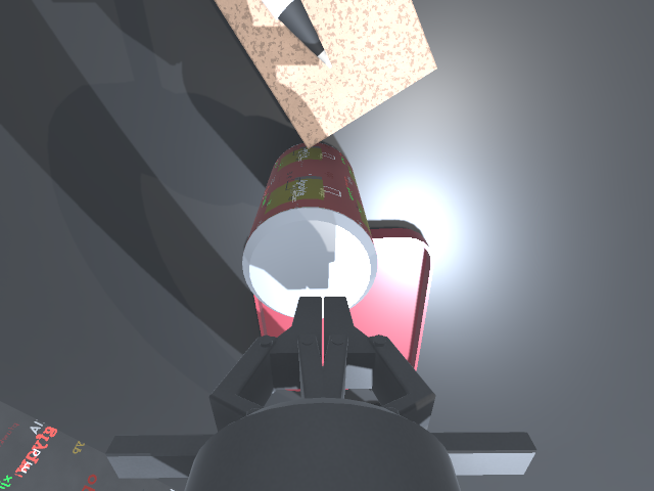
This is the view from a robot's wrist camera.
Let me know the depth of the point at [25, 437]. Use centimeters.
43.6 centimeters
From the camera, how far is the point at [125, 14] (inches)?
8.1 inches
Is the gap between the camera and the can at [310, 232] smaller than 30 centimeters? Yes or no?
Yes
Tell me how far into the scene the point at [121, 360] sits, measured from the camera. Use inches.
14.3 inches
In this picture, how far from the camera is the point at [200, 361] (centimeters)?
36.8 centimeters
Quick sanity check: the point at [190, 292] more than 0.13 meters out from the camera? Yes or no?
Yes
